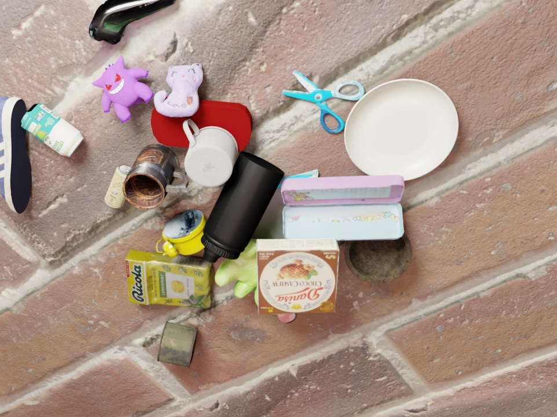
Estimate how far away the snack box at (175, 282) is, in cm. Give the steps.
Edge pixels: (126, 275), (213, 282)
True span ≈ 18.2 cm
Span in pixels = √((213 - 126)² + (282 - 275)²) = 87 px
Focal length ≈ 530 px
Distance = focal length · true span / span in pixels = 530 · 18.2 / 87 = 110.9 cm
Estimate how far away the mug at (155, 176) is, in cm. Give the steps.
Edge pixels: (123, 193), (178, 162)
True span ≈ 11.3 cm
Span in pixels = √((178 - 123)² + (193 - 162)²) = 63 px
Distance = focal length · true span / span in pixels = 530 · 11.3 / 63 = 95.1 cm
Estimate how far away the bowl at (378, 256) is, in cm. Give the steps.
Edge pixels: (344, 260), (412, 251)
True span ≈ 12.9 cm
Span in pixels = √((412 - 344)² + (260 - 251)²) = 69 px
Distance = focal length · true span / span in pixels = 530 · 12.9 / 69 = 99.1 cm
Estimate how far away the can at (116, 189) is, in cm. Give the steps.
Edge pixels: (127, 165), (111, 208)
True span ≈ 8.6 cm
Span in pixels = √((127 - 111)² + (208 - 165)²) = 46 px
Distance = focal length · true span / span in pixels = 530 · 8.6 / 46 = 99.1 cm
